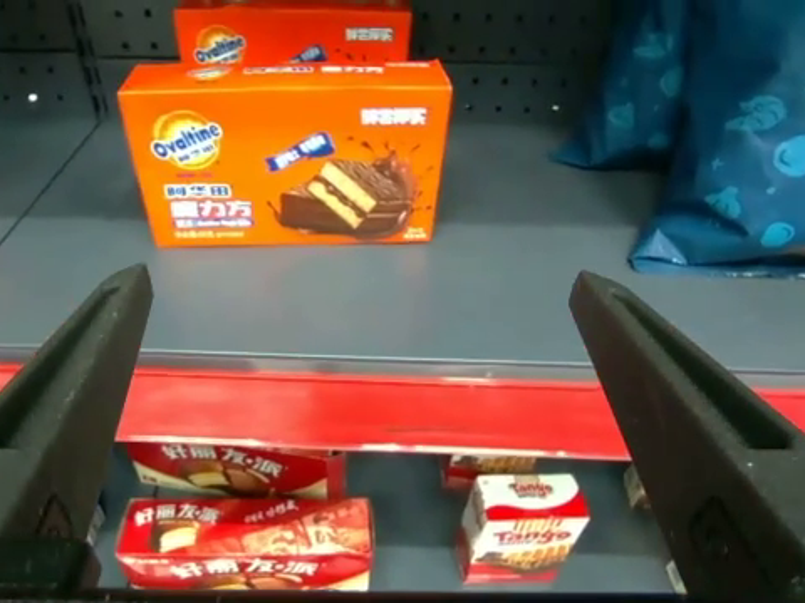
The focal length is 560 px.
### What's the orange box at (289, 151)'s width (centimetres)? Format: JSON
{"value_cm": 10.5}

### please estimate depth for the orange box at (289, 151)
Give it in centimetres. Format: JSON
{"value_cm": 32.4}

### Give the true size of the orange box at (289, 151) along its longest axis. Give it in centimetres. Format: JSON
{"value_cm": 18.1}

